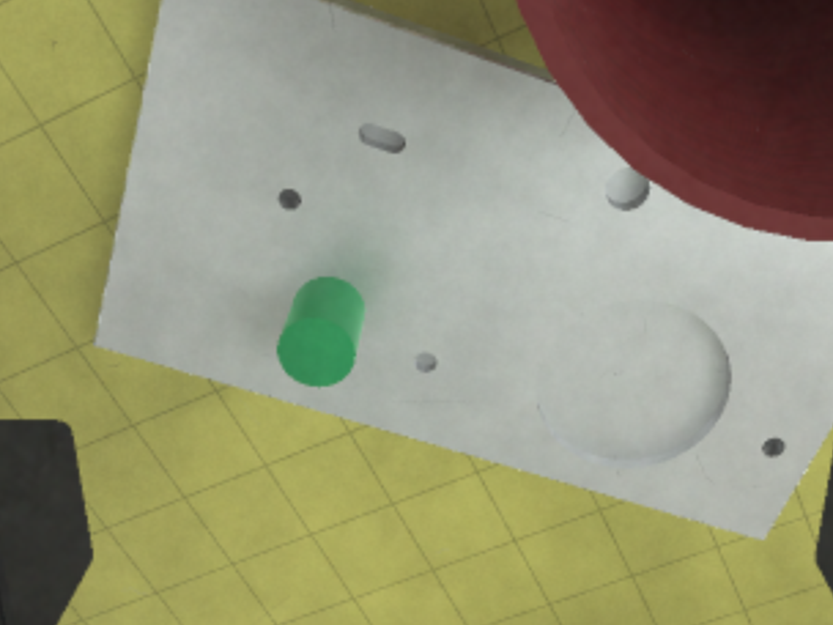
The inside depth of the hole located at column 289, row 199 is 0.007 m.
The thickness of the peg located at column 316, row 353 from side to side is 0.016 m.
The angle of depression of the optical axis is 64 deg.
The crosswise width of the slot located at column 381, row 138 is 0.005 m.
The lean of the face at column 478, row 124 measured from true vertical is 90 deg.
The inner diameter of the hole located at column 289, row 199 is 0.005 m.
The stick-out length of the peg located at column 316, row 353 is 0.020 m.
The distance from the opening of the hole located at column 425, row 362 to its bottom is 0.003 m.
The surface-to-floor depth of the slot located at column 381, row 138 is 0.005 m.
